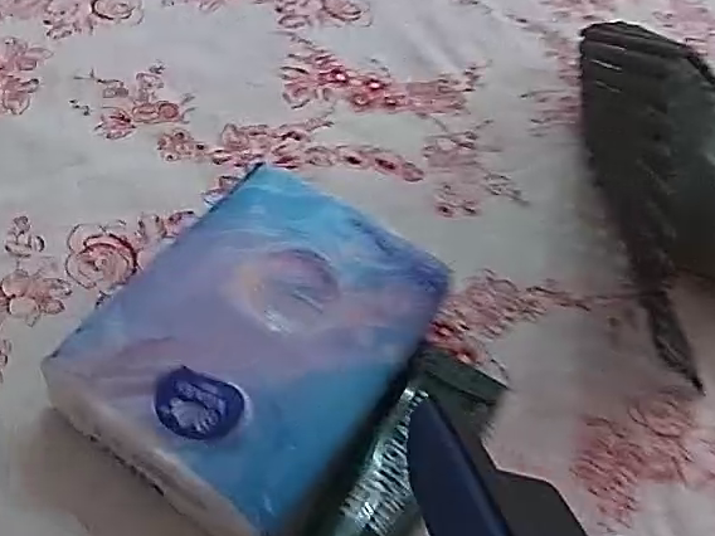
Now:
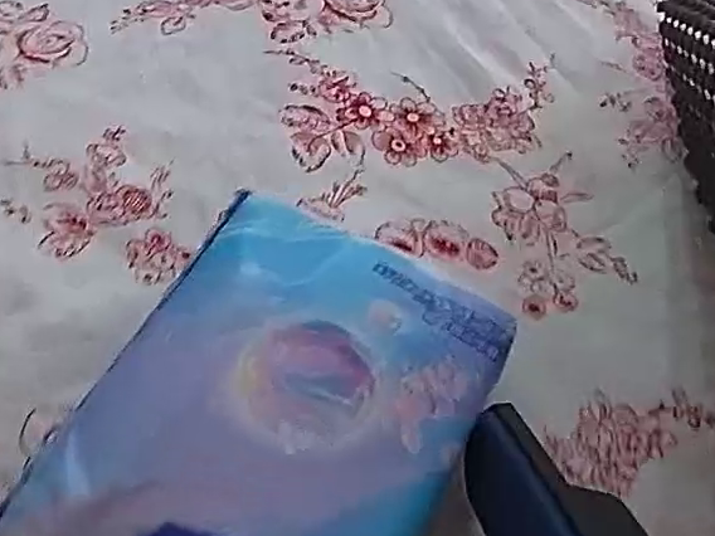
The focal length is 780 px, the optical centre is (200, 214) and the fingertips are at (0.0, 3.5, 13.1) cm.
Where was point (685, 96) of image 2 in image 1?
[590, 92]
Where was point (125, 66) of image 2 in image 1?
[169, 28]
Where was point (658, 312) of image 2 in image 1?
[543, 228]
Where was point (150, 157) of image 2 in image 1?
[180, 86]
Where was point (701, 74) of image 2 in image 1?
[604, 75]
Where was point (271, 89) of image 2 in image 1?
[273, 55]
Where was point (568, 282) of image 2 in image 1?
[473, 198]
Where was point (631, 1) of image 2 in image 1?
[565, 32]
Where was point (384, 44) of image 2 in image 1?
[362, 37]
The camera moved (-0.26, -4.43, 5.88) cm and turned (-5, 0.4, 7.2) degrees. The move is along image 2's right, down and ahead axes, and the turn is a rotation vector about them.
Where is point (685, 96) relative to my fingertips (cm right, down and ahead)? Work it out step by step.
Match in image 1: (590, 92)
Lens distortion: significant, but it mostly cancels in the depth
Corrected for the turn = (590, 92) rotated by (5, -0.4, -7.2) degrees = (568, -27)
Disparity in y = -27 - 96 = -123 px
Pixels from centre = -27 - 214 = -241 px
Depth = (focal length × move down - pixels from centre × move ahead) / disparity = (780 × (-4.43) - (-241) × 5.88) / (-123) = (-3455.4 - (-1417.08)) / (-123) = -2038.32 / (-123) = 16.6 cm
Right of the camera ≈ 12.1 cm
Down from the camera ≈ -3.0 cm
Offset = (right, down, depth) - fingertips = (12.1, -3.0, 16.6) - (0.0, 3.5, 13.1) = (12.1, -6.5, 3.5) cm
Between the fingers? no
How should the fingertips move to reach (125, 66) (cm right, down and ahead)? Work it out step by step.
Match in image 1: (169, 28)
Lens distortion: small
Corrected for the turn = (169, 28) rotated by (5, -0.4, -7.2) degrees = (135, -40)
Disparity in y = -40 - 66 = -106 px
Pixels from centre = -40 - 214 = -254 px
Depth = (focal length × move down - pixels from centre × move ahead) / disparity = (780 × (-4.43) - (-254) × 5.88) / (-106) = (-3455.4 - (-1493.52)) / (-106) = -1961.88 / (-106) = 18.5 cm
Right of the camera = (x - centre x) × depth / focal length = (125 - 200) × 18.5 / 780 = -1.8 cm
Down from the camera = (y - centre y) × depth / focal length = (66 - 214) × 18.5 / 780 = -3.5 cm
Offset = (right, down, depth) - fingertips = (-1.8, -3.5, 18.5) - (0.0, 3.5, 13.1) = (-1.8, -7.0, 5.4) cm
Between the fingers? no
